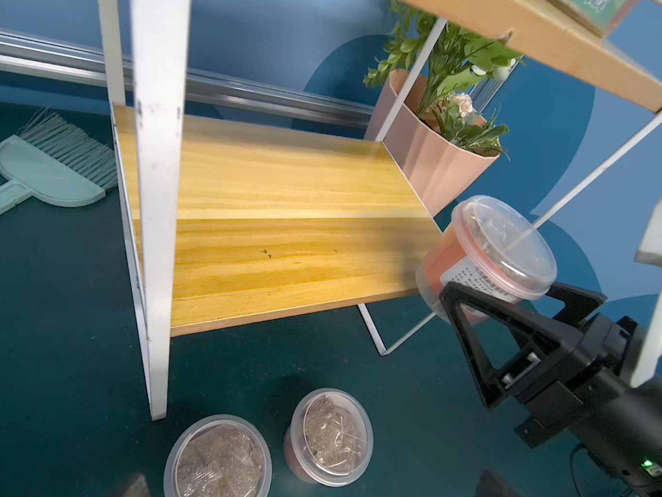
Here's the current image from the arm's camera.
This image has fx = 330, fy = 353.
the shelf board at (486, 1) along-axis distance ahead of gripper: 6.7 centimetres
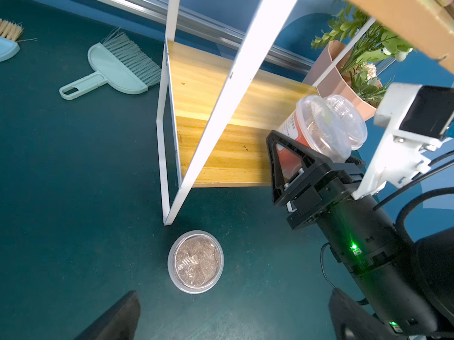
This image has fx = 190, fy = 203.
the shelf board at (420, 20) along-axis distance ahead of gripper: 4.6 centimetres
